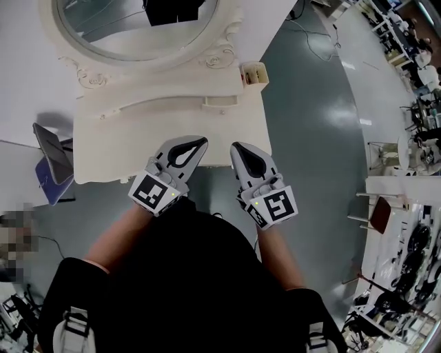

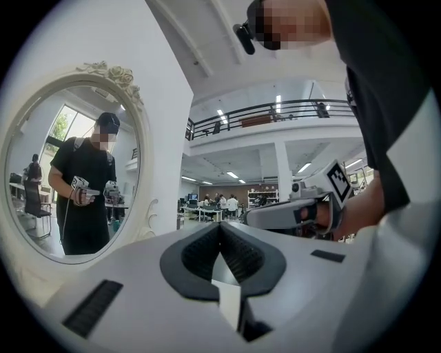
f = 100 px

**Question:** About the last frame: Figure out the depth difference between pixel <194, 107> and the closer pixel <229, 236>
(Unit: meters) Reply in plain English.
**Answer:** Around 3.71 meters deeper.

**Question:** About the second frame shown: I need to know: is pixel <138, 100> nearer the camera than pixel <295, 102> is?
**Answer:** Yes.

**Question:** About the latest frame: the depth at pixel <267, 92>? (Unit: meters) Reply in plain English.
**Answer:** I'd say 3.17 meters.

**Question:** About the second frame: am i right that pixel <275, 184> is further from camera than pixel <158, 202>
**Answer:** Yes.

